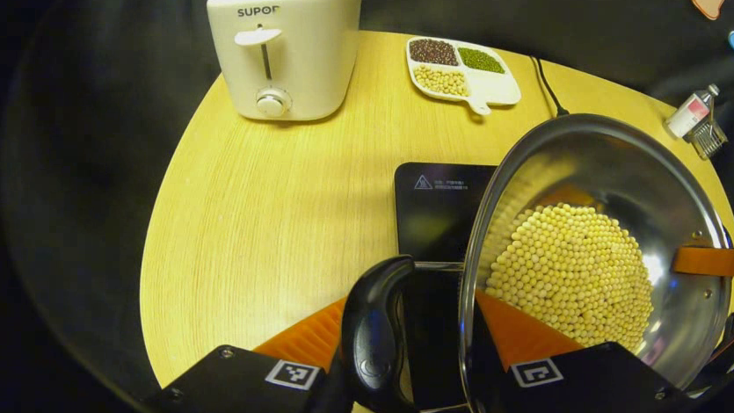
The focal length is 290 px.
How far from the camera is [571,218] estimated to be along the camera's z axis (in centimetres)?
17.7

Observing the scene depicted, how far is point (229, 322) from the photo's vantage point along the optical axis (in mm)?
202

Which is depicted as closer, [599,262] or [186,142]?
[599,262]

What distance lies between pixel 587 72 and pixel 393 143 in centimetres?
50.2

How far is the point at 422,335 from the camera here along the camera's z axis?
17.6 centimetres

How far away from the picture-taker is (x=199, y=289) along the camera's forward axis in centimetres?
20.9

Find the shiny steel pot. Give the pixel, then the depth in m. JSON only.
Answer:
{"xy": [599, 240], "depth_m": 0.168}

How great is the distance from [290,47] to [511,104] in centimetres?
27.8

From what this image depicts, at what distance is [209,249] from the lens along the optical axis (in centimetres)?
22.4

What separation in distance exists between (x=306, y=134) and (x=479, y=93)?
0.217 m

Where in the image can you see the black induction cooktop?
(436, 206)

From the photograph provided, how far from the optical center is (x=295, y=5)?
15.4cm

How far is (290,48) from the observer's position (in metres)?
0.195

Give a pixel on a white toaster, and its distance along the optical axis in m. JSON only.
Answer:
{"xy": [287, 33], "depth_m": 0.179}

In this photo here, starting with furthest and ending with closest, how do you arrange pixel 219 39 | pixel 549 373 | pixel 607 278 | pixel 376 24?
pixel 376 24 → pixel 219 39 → pixel 607 278 → pixel 549 373

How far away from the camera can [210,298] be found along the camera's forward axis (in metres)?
0.208

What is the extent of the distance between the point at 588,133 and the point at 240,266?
288 millimetres

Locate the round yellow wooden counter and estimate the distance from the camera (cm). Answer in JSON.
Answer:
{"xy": [257, 206], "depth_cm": 24.3}

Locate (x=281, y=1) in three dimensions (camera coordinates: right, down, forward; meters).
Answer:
(-0.074, -0.167, 0.149)

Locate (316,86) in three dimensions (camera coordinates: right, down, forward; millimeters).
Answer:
(-52, -126, 242)
